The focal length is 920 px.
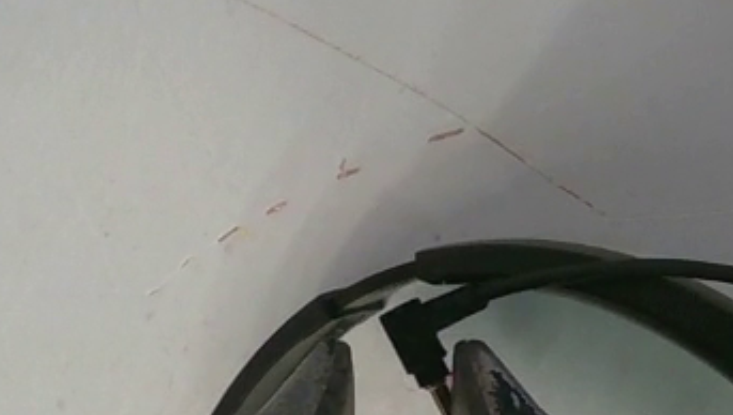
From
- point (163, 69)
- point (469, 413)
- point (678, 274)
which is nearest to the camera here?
point (469, 413)

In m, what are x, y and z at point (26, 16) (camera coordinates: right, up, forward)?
(-0.067, 0.037, 0.185)

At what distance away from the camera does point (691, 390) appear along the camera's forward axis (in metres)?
0.153

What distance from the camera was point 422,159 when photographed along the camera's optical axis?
16.5 centimetres

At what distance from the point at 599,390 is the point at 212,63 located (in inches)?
3.64

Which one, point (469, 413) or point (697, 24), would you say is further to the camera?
point (697, 24)

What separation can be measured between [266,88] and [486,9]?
0.141 ft

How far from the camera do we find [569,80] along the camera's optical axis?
0.156 metres

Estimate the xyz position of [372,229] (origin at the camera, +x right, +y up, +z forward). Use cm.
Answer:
(0.1, -0.4, 16.8)

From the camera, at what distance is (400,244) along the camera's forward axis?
0.167 meters

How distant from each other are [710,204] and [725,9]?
0.032m

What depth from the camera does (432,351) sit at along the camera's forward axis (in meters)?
0.149

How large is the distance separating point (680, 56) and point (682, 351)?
49mm

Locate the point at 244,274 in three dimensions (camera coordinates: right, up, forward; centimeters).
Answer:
(-2.3, -1.3, 17.6)

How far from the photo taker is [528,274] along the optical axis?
0.484 ft

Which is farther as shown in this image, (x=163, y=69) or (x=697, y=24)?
(x=163, y=69)

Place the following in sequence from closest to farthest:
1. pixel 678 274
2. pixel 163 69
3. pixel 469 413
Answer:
pixel 469 413 → pixel 678 274 → pixel 163 69

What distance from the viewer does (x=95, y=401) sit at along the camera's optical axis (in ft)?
0.615

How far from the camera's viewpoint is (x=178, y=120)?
178mm

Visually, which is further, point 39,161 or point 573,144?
point 39,161

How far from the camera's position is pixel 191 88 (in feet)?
0.579

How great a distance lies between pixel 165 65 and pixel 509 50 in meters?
0.065

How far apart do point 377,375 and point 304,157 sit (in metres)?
0.042
